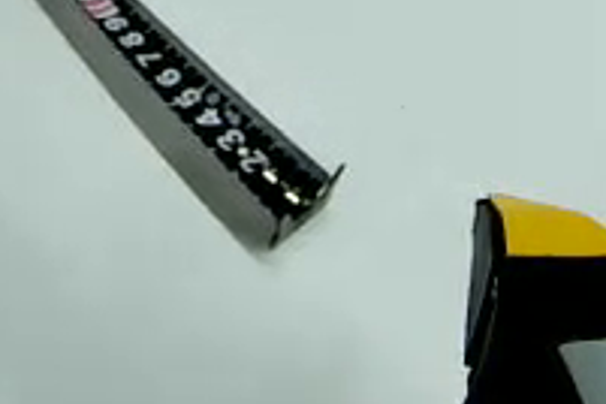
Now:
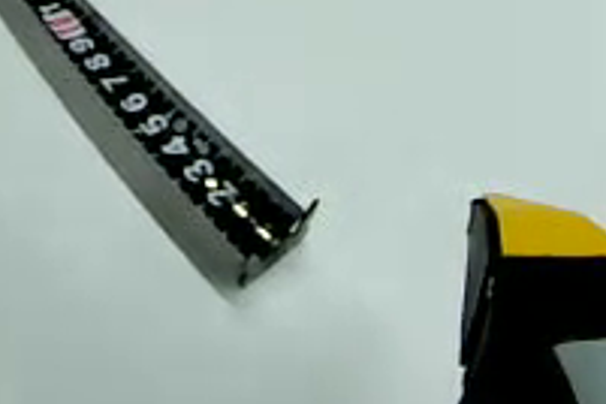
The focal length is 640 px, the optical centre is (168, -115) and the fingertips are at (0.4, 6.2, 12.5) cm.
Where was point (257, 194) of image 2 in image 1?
[286, 161]
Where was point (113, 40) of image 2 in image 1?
[145, 19]
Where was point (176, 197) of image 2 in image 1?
[210, 164]
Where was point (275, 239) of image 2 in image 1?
[305, 201]
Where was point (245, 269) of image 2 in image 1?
[277, 229]
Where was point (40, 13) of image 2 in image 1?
out of view
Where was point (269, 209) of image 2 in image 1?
[297, 175]
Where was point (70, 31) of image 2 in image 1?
[104, 11]
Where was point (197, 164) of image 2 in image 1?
[229, 134]
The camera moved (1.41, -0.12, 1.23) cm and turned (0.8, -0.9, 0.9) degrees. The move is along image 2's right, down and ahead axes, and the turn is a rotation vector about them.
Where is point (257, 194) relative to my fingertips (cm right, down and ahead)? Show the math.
Match in image 1: (286, 161)
Lens distortion: large, but it has little effect on this depth
With the camera's turn undone = (286, 161) rotated by (-0.8, 0.9, -0.9) degrees = (302, 171)
Shift in x = 302 - 257 = 45 px
Pixels from centre = 302 - 168 = 134 px
Depth = (focal length × move right - pixels from centre × move ahead) / shift = (640 × 1.41 - 134 × 1.23) / 45 = (902.4 - 164.82) / 45 = 737.58 / 45 = 16.4 cm
Right of the camera ≈ 2.5 cm
Down from the camera ≈ 8.7 cm
From the fingertips = (right, down, depth) - fingertips = (2.5, 8.7, 16.4) - (0.4, 6.2, 12.5) = (2.1, 2.5, 3.9) cm
Would closing now pinch that exact spot? no
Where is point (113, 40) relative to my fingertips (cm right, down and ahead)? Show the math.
Match in image 1: (145, 19)
Lens distortion: small
With the camera's turn undone = (145, 19) rotated by (-0.8, 0.9, -0.9) degrees = (157, 29)
Shift in x = 157 - 113 = 44 px
Pixels from centre = 157 - 168 = -11 px
Depth = (focal length × move right - pixels from centre × move ahead) / shift = (640 × 1.41 - (-11) × 1.23) / 44 = (902.4 - (-13.53)) / 44 = 915.93 / 44 = 20.8 cm
Right of the camera ≈ -1.8 cm
Down from the camera ≈ 5.2 cm
From the fingertips = (right, down, depth) - fingertips = (-1.8, 5.2, 20.8) - (0.4, 6.2, 12.5) = (-2.2, -1.0, 8.3) cm
Would closing now pinch that exact spot? no
